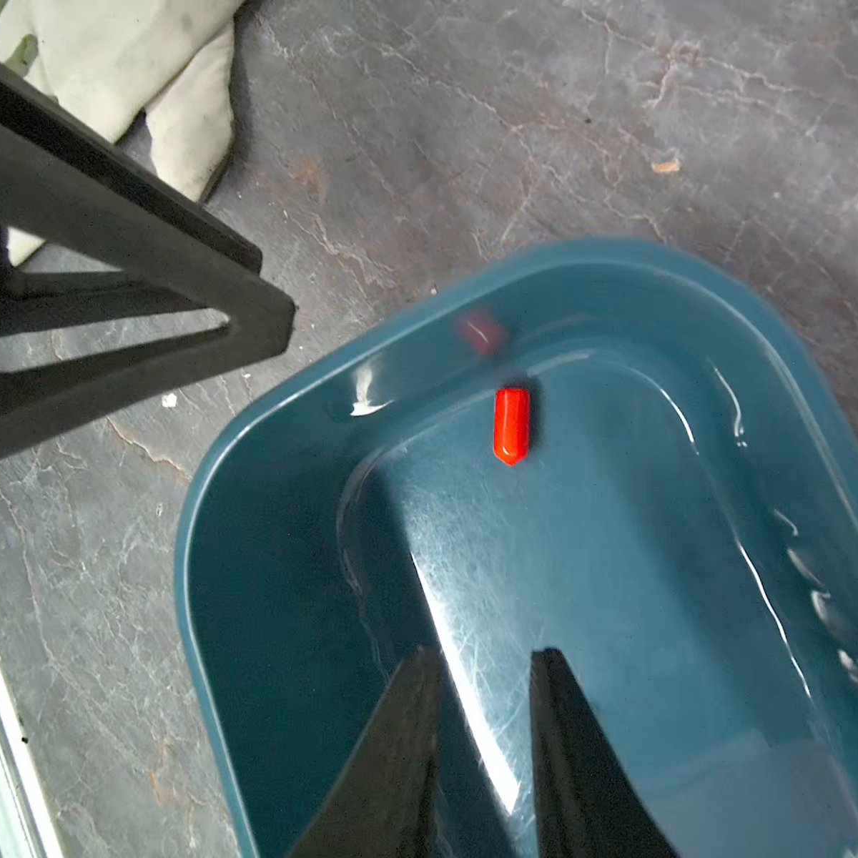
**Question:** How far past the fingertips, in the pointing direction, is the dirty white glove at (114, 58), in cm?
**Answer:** About 19.0 centimeters.

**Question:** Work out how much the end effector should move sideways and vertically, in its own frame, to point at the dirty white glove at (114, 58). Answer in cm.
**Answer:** Left by 16.5 centimeters and up by 12.5 centimeters.

